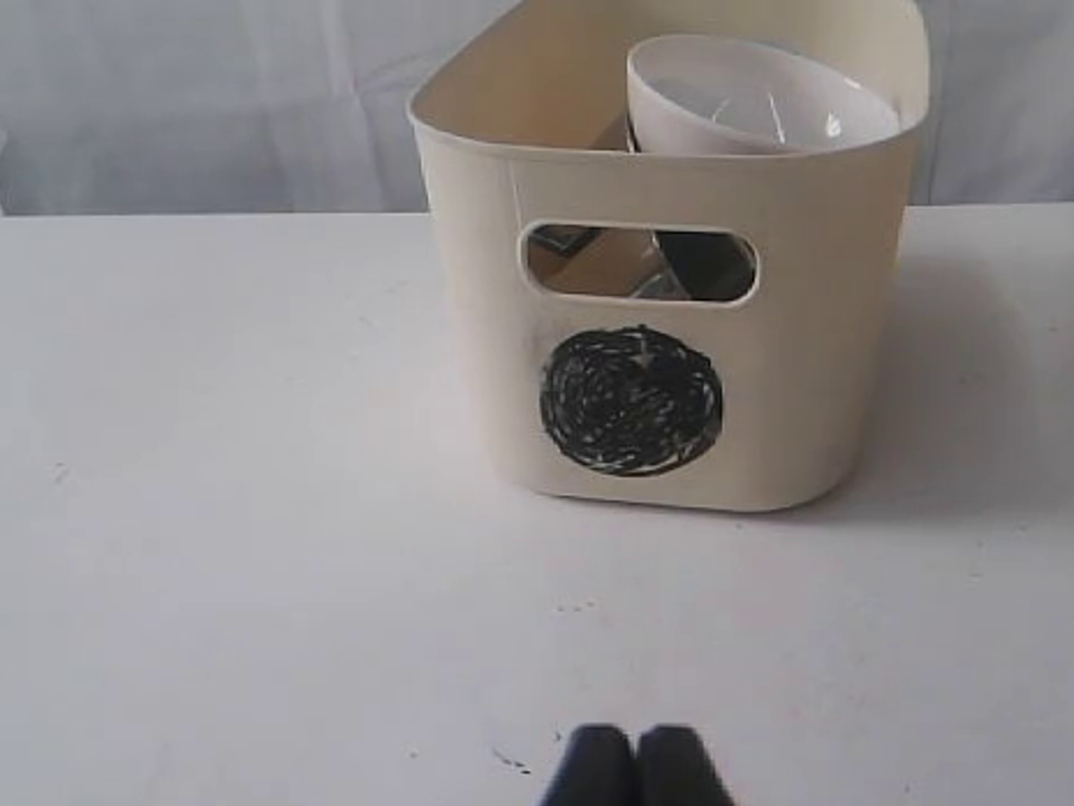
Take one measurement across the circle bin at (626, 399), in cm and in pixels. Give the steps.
Real size ≈ 15.4 cm
Edge pixels: (443, 255), (894, 255)
Size in pixels = 894 − 443 = 451 px
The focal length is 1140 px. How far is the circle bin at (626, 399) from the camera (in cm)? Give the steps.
Depth = focal length × real size / size in pixels = 1140 × 15.4 / 451 = 38.9 cm
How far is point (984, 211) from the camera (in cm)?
69.5
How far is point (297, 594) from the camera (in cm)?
40.6
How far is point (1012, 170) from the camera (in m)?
0.745
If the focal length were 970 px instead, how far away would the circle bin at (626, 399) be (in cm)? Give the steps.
Depth = focal length × real size / size in pixels = 970 × 15.4 / 451 = 33.1 cm
